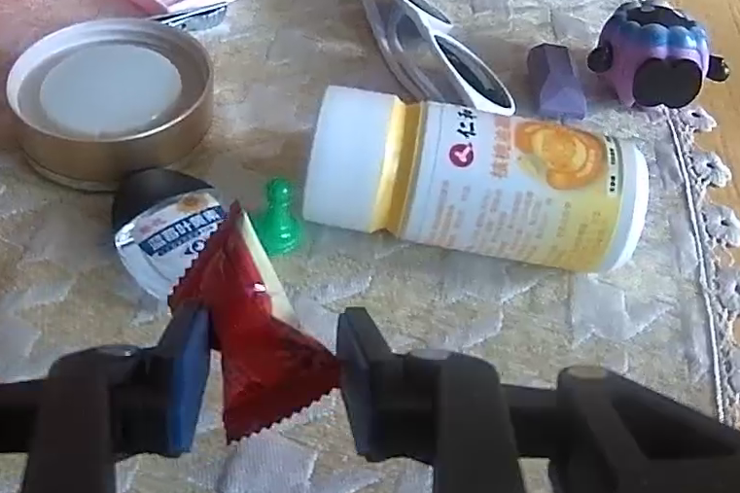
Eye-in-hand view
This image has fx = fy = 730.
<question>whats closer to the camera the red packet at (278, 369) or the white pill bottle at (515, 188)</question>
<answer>The red packet.</answer>
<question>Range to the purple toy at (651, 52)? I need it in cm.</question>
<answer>26.5 centimetres.</answer>
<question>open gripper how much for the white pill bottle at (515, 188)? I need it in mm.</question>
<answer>41 millimetres.</answer>
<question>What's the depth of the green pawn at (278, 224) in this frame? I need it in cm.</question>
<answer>22.5 centimetres.</answer>
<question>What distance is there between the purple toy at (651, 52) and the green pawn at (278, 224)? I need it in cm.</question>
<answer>16.8 centimetres.</answer>
